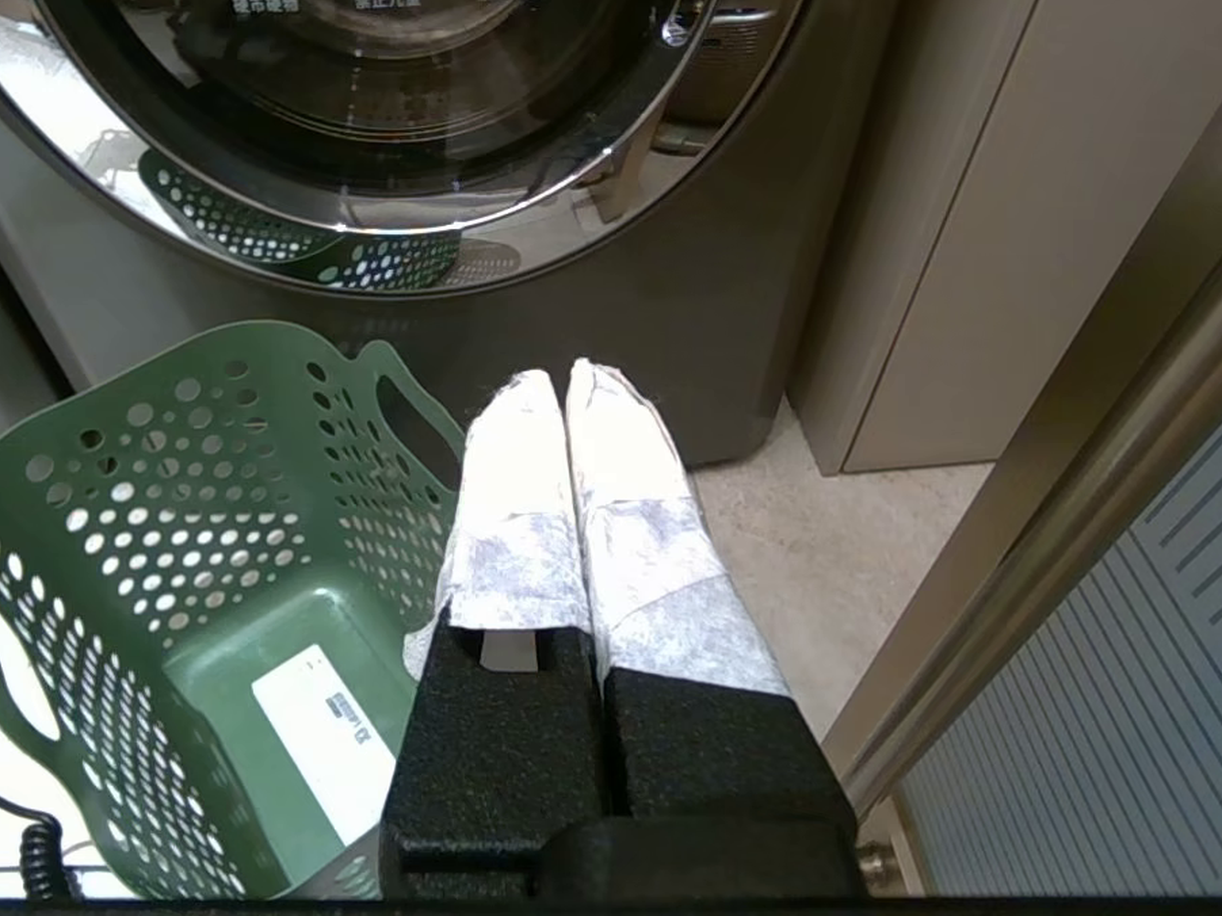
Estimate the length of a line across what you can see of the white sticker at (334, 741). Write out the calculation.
True size: about 6.7 cm
Opposite edges: (297, 765), (368, 721)
Size in the image = sqrt((368 - 297)^2 + (765 - 721)^2) = 84 px
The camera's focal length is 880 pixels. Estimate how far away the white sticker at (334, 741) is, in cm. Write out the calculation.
Depth = focal length * true size / size in the image = 880 * 6.7 / 84 = 70.2 cm
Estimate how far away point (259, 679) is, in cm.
77.3
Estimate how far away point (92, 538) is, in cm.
66.5
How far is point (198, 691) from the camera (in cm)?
77.1
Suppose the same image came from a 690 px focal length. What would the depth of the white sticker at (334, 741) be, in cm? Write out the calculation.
Depth = focal length * true size / size in the image = 690 * 6.7 / 84 = 55.0 cm
